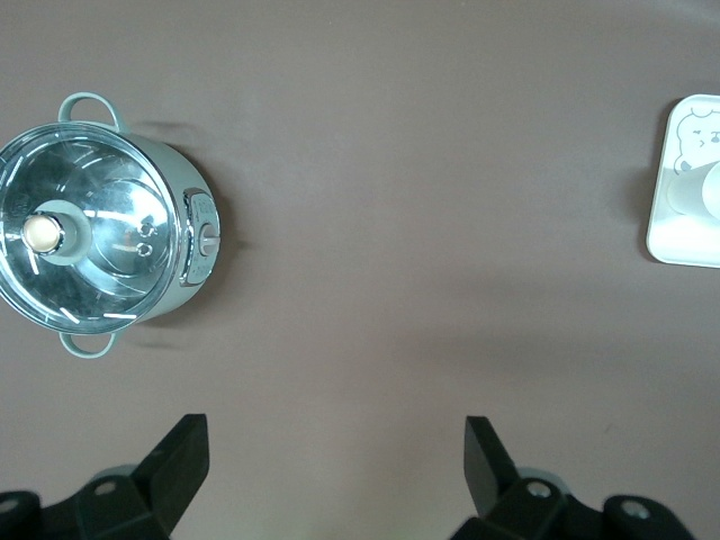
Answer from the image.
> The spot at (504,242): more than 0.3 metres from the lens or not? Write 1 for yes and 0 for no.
1
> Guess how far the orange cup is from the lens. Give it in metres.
There isn't an orange cup in this view.
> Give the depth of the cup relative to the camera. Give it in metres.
0.515 metres
